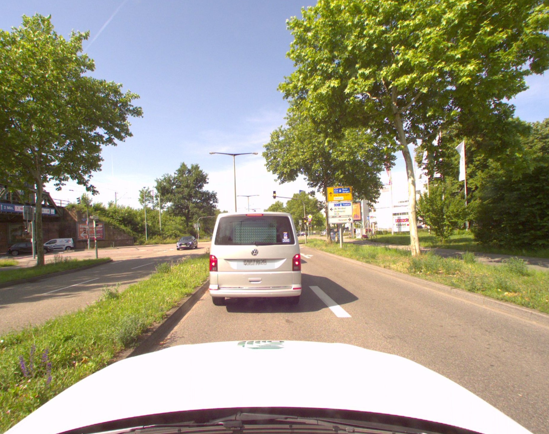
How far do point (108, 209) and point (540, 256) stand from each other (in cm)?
5508

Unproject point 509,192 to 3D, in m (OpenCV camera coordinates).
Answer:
(11.87, -1.17, 15.60)

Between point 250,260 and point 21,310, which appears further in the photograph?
point 21,310

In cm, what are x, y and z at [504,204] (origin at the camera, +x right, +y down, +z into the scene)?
(1108, -54, 1484)

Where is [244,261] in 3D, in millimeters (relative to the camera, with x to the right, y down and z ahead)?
(-608, 859, 5512)

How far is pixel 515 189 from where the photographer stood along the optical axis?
16.1m

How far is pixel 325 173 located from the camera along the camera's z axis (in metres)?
24.7

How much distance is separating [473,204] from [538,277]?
16512mm

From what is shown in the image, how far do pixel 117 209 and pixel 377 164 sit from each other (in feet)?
153

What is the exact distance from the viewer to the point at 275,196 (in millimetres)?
31978

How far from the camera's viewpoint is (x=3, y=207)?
106ft

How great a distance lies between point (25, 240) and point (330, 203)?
142ft

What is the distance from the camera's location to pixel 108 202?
2064 inches

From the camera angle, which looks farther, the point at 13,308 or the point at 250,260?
the point at 13,308

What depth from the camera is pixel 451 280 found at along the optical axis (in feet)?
25.6

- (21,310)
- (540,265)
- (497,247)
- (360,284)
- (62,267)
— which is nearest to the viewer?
(21,310)

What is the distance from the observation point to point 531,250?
1490 centimetres

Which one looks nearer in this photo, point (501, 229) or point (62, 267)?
point (62, 267)

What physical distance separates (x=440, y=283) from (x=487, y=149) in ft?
26.1

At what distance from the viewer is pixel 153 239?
51527 mm

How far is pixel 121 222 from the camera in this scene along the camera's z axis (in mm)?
49521

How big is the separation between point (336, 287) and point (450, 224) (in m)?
19.5

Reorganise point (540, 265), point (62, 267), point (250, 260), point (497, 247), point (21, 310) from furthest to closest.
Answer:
point (497, 247)
point (62, 267)
point (540, 265)
point (21, 310)
point (250, 260)
